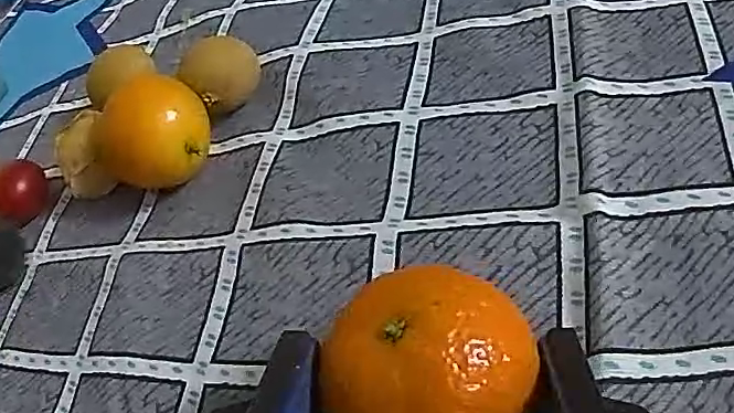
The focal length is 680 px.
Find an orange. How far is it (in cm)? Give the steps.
Pixel: (431, 357)
Endpoints: (320, 373), (538, 373)
Size in pixels = 538 - 320 = 218 px
True size ~ 3.6 cm
Depth = focal length * true size / size in pixels = 680 * 3.6 / 218 = 11.2 cm
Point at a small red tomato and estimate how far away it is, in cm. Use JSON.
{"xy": [20, 182], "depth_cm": 20.7}
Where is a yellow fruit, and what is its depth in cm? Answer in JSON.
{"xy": [222, 69], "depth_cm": 20.6}
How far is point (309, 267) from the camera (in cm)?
16.3
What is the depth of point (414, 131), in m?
0.18
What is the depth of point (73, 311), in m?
0.18
